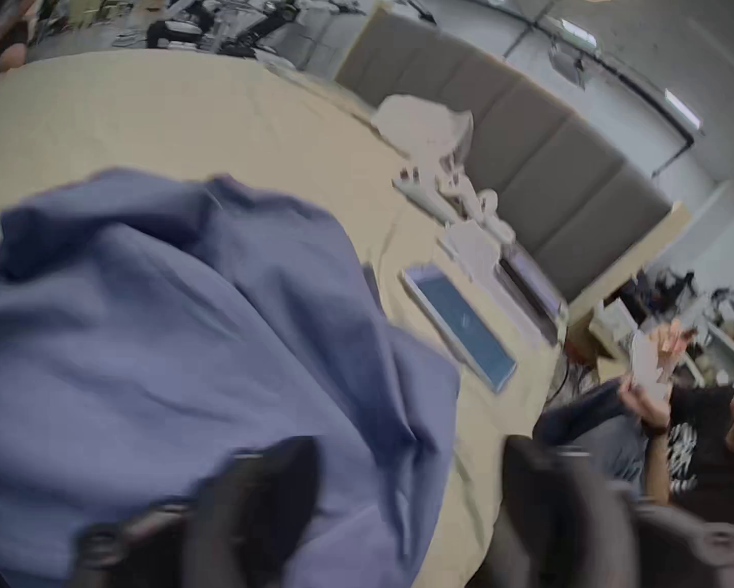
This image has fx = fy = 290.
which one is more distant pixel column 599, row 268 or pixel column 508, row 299 pixel column 599, row 268
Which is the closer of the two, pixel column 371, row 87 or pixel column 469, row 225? pixel column 469, row 225
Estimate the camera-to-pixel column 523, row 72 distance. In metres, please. 0.508 m
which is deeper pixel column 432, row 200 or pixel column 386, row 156 pixel column 386, row 156
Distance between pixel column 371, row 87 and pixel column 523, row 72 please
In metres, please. 0.487 m
